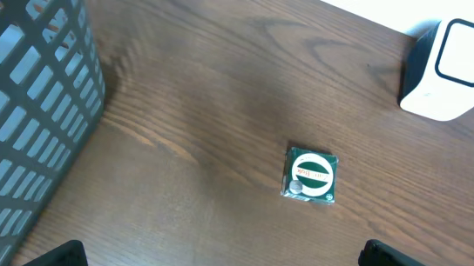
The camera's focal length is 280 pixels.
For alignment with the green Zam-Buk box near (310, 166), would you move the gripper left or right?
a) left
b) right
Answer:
b) right
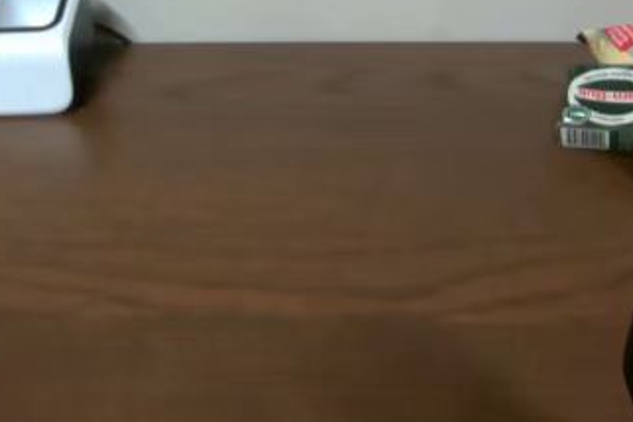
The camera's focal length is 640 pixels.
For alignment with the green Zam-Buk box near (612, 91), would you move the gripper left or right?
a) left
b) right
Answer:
b) right
